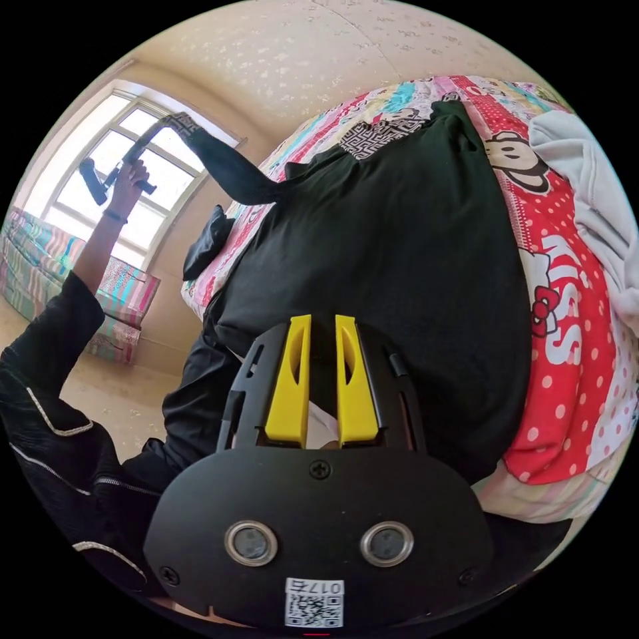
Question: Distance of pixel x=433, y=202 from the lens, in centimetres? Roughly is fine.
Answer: 16 centimetres.

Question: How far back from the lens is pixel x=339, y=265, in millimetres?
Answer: 202 millimetres.

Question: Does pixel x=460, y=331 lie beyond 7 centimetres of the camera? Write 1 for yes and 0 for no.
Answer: 1

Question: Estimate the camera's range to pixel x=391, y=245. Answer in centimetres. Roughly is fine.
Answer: 17 centimetres.

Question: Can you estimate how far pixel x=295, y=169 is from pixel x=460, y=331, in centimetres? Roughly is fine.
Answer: 55 centimetres.

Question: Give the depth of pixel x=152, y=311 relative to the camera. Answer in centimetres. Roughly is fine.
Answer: 109 centimetres.

